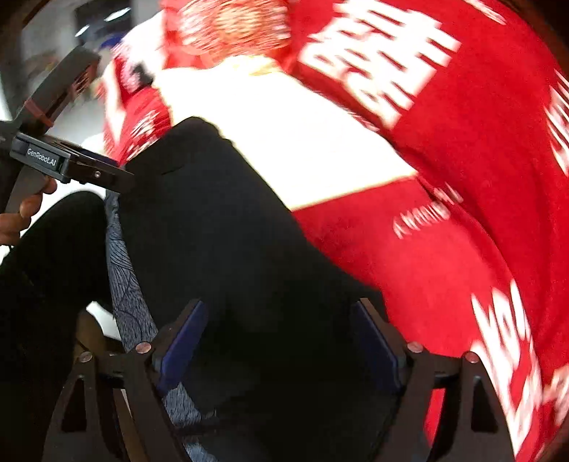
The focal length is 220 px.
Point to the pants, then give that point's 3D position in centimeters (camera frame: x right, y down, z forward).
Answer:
(229, 250), at (-4.1, 1.4, 16.3)

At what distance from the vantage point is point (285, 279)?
154 mm

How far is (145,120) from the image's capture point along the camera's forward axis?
348 millimetres

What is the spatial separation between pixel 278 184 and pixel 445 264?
240 mm

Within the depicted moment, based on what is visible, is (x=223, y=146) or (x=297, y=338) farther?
(x=223, y=146)

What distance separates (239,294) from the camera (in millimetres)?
148

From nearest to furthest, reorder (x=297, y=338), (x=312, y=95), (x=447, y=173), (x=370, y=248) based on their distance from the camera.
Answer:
(x=297, y=338) → (x=370, y=248) → (x=447, y=173) → (x=312, y=95)

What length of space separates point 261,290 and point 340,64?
0.534 metres

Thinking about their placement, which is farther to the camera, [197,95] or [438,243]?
[197,95]

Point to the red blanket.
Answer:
(465, 141)

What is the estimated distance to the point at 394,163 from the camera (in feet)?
1.090

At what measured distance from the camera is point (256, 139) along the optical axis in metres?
0.299

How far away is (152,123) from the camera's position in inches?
12.96

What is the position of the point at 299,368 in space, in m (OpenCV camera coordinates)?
(0.010, 0.088, 0.126)

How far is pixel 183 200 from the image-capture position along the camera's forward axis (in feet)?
0.603

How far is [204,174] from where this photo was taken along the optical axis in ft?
0.647

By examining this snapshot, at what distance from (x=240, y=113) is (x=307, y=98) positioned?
0.156 meters

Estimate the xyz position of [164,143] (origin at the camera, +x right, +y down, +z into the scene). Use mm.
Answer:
(-141, -106, 224)
